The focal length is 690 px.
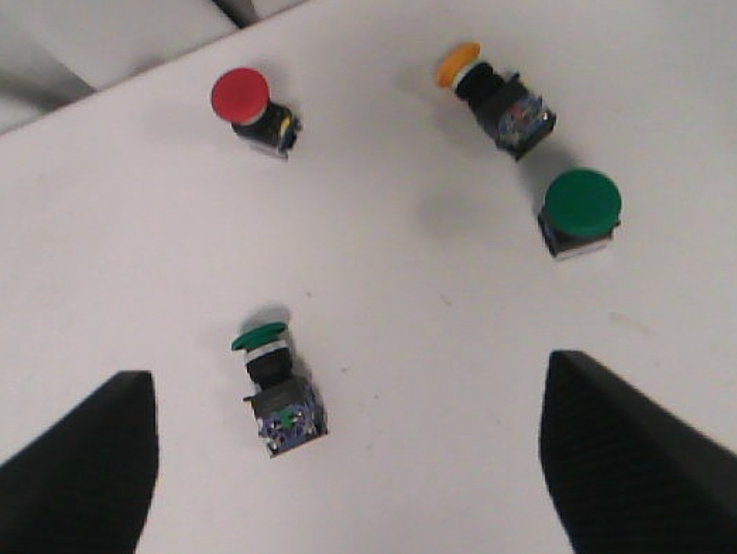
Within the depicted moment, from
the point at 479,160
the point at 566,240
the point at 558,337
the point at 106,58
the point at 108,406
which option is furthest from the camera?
the point at 106,58

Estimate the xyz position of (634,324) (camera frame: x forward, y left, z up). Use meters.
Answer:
(0.420, -0.159, -0.028)

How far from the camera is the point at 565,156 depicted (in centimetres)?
44.8

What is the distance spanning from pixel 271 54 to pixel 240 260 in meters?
0.160

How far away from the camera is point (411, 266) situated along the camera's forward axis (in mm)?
457

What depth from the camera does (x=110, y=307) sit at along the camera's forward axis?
1.659 ft

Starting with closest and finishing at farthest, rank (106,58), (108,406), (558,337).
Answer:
(108,406), (558,337), (106,58)

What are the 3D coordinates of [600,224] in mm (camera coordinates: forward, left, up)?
(362, -122, 28)

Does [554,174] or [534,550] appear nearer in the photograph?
[534,550]

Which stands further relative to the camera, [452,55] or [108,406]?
[452,55]

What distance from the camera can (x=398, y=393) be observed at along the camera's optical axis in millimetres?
443

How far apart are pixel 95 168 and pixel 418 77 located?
258 mm

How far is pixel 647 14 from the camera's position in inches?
17.88

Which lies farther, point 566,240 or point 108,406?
point 566,240

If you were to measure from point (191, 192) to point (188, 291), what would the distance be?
0.074 meters

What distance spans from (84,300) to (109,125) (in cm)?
13.8

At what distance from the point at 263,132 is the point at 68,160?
0.594 feet

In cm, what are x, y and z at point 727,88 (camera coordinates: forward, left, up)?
(43.3, -22.7, 11.9)

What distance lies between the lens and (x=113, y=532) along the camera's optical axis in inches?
3.80

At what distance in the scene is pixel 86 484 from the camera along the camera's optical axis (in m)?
0.089

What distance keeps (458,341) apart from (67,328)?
0.284m

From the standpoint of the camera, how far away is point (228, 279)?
48.7cm

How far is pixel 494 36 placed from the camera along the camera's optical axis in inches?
18.72
